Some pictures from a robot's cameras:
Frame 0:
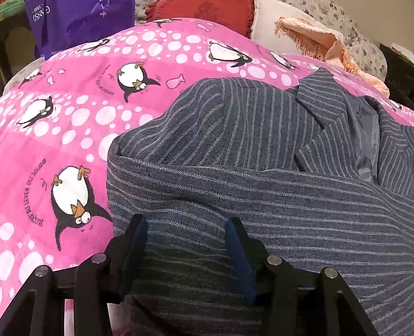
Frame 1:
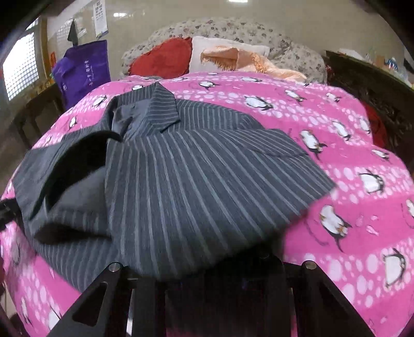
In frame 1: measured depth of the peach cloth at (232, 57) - 50.9cm
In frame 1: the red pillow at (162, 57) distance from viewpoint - 64.0cm
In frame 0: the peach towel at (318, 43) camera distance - 50.8cm
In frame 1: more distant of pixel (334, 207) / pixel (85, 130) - pixel (85, 130)
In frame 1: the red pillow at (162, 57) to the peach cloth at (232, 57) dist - 40.3cm
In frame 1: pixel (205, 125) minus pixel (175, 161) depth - 7.0cm
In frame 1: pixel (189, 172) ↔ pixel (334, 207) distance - 17.7cm
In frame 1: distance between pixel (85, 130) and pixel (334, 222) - 44.6cm
